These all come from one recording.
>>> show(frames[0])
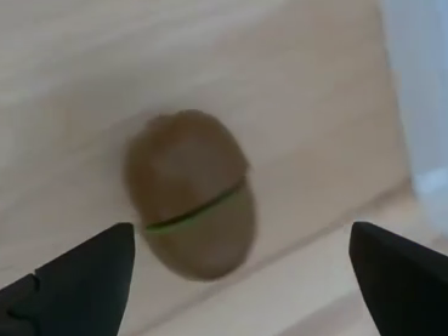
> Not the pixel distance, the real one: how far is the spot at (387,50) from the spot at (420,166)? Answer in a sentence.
It comes to 7.1 cm.
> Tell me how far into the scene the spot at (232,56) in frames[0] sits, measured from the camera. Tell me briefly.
Maybe 18.0 cm.
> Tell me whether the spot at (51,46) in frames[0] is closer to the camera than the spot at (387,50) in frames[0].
yes
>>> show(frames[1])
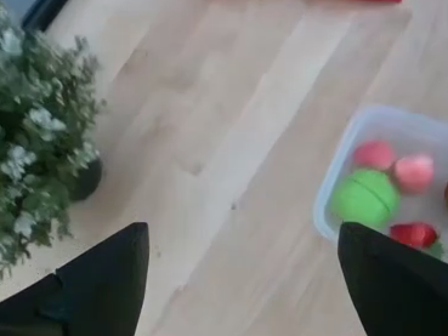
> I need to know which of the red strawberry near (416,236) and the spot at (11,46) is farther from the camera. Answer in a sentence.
The more distant is the red strawberry near (416,236).
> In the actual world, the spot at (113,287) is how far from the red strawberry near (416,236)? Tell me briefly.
30.3 cm or so.
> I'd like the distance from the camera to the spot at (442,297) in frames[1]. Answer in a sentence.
It's about 6.6 cm away.
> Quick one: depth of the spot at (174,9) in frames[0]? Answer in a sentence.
It's 16.7 cm away.
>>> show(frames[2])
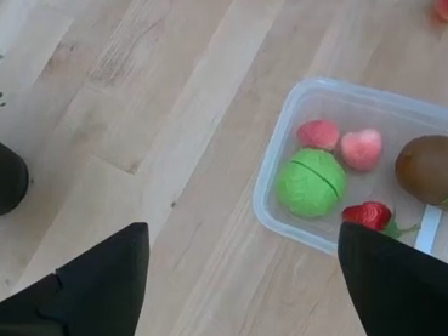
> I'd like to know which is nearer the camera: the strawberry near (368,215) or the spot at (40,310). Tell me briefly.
the spot at (40,310)
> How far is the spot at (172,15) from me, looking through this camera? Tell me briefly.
Depth: 38.6 cm.
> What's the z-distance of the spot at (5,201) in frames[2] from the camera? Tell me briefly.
Looks like 33.5 cm.
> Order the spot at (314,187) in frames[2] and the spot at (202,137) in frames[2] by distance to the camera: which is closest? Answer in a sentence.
The spot at (314,187) in frames[2] sits closer.
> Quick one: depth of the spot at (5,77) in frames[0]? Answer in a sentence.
It's roughly 15.0 cm from the lens.
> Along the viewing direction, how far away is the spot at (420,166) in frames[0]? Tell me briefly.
23.2 cm or so.
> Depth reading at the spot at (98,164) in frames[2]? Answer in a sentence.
The depth is 35.7 cm.
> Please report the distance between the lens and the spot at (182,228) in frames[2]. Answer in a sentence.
That's 33.4 cm.
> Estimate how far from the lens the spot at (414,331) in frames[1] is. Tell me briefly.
Around 7.4 cm.
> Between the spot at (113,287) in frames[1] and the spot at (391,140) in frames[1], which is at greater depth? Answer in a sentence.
The spot at (391,140) in frames[1] is further.
